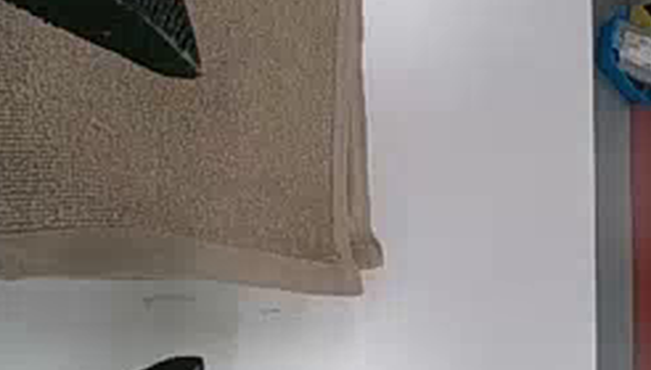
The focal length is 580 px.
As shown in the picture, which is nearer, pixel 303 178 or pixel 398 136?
pixel 303 178

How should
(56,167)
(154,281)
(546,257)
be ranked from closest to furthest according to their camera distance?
(56,167) < (154,281) < (546,257)

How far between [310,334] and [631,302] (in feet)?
6.339

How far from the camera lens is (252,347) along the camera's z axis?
10.49 inches

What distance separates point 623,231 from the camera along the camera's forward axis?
1880 mm

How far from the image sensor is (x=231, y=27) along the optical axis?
0.275 metres

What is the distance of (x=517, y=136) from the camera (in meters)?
0.388

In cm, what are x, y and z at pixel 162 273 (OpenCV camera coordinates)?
(-5.8, 3.3, 22.1)

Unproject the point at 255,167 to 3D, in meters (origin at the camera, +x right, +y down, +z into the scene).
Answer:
(-0.030, -0.007, 0.267)

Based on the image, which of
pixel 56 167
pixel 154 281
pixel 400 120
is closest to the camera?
pixel 56 167

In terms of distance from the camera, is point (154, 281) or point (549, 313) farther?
point (549, 313)

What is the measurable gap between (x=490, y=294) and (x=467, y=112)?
0.118m

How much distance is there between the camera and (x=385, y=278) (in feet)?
1.017

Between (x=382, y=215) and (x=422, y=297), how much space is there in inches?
2.09

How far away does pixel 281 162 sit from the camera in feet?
0.900

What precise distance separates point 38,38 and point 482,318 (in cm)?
26.7

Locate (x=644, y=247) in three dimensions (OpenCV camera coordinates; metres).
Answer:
(1.174, 0.227, 1.952)

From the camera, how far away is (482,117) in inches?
14.63

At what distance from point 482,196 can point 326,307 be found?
0.441 feet

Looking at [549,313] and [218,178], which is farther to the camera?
[549,313]

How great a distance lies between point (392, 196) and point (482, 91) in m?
0.110

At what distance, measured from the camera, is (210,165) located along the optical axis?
0.838 ft

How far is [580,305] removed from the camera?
0.399 m
